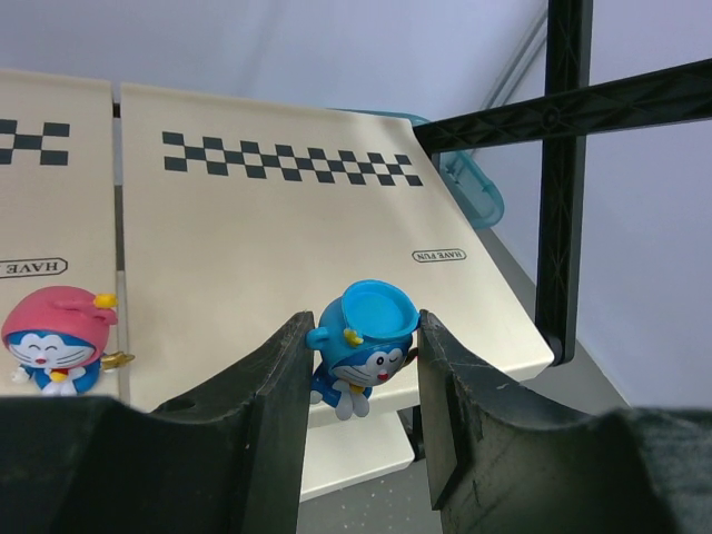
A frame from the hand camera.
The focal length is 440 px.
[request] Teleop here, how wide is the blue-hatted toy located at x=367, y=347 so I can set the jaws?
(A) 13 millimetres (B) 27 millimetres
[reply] B
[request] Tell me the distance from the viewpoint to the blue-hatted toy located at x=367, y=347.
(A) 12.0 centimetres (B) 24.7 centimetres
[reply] A
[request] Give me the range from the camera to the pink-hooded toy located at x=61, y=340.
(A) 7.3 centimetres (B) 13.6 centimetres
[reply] B
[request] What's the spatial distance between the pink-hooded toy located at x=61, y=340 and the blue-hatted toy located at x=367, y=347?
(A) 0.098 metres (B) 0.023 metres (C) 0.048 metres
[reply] A
